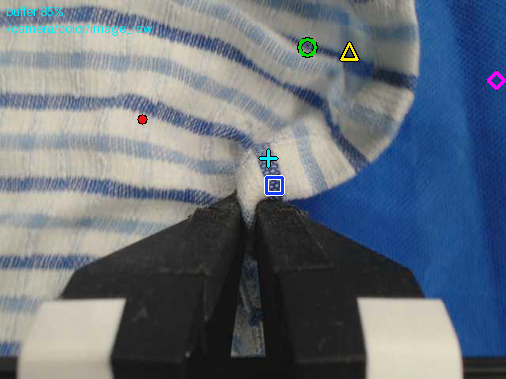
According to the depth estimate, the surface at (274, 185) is 13.7 cm from the camera.
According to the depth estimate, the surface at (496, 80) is 16.3 cm from the camera.
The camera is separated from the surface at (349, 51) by 15.0 cm.
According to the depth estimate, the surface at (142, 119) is 15.3 cm from the camera.
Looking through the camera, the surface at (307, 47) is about 15.4 cm away.
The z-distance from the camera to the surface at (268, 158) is 13.9 cm.
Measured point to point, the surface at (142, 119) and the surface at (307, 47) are 5.5 cm apart.
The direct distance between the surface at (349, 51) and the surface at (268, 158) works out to 4.2 cm.
